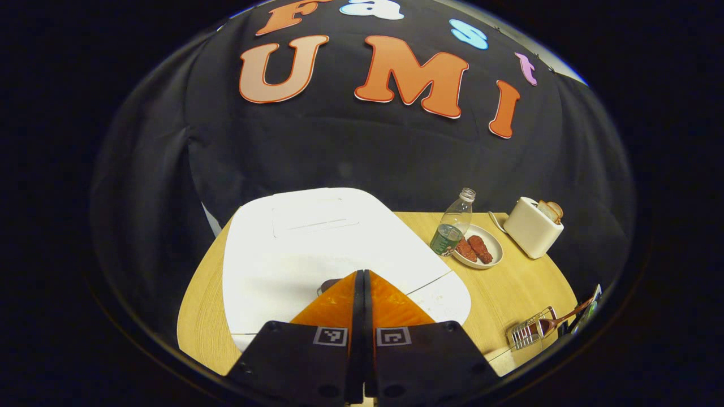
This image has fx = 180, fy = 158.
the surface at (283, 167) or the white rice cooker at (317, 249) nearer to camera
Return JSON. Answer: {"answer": "white rice cooker at (317, 249)"}
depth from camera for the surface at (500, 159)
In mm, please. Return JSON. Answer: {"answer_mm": 560}
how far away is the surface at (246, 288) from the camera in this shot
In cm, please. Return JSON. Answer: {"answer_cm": 13.7}
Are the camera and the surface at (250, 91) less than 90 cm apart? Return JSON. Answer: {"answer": true}
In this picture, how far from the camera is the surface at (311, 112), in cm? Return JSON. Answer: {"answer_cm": 46.2}
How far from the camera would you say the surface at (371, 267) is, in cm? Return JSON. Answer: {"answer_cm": 18.2}
